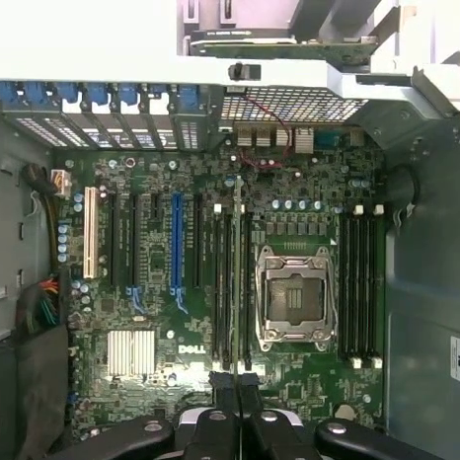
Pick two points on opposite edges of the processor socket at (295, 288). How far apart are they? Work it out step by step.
Physical span ≈ 8.4 cm
Edge pixels: (295, 256), (295, 342)
Span in pixels = 342 - 256 = 86 px
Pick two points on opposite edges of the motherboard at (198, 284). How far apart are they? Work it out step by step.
Physical span ≈ 30.4 cm
Edge pixels: (71, 290), (383, 276)
Span in pixels = √((383 - 71)² + (290 - 276)²) = 312 px
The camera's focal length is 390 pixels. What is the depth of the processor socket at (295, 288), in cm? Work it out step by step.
Depth = focal length × physical span / span in pixels = 390 × 8.4 / 86 = 38.1 cm
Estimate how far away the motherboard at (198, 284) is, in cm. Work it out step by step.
Depth = focal length × physical span / span in pixels = 390 × 30.4 / 312 = 38.0 cm
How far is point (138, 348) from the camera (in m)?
0.370
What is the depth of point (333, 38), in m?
0.401
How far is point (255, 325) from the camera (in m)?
0.379
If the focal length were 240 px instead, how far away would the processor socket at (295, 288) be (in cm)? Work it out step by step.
Depth = focal length × physical span / span in pixels = 240 × 8.4 / 86 = 23.4 cm
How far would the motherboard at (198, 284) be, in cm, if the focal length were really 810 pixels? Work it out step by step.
Depth = focal length × physical span / span in pixels = 810 × 30.4 / 312 = 78.9 cm
